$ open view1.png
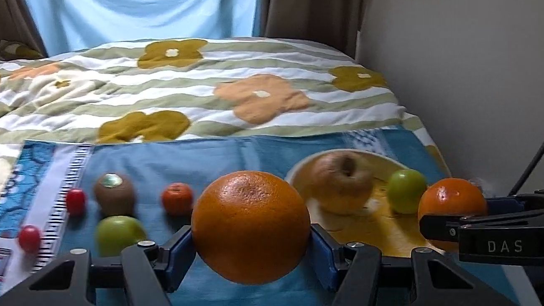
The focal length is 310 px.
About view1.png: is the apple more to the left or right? left
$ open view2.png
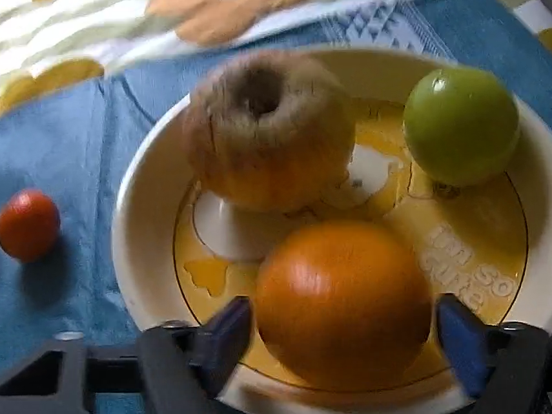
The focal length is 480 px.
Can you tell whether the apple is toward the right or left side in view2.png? right
